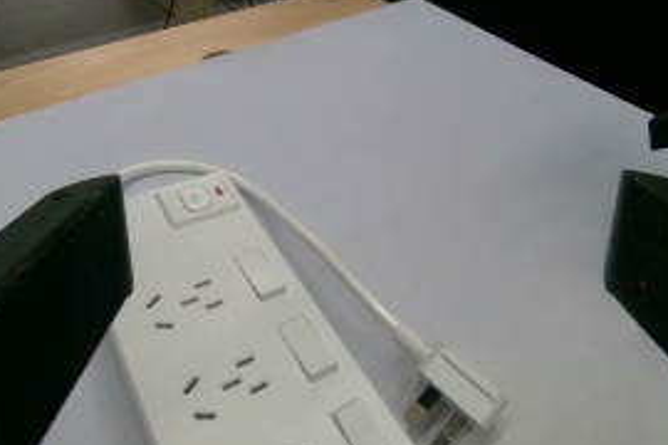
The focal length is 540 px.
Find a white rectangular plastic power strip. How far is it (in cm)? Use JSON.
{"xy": [251, 389], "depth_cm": 21.4}
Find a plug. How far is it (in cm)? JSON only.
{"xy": [458, 391], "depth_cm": 21.6}
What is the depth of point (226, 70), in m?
0.438
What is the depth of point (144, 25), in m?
1.724
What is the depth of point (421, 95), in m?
0.449
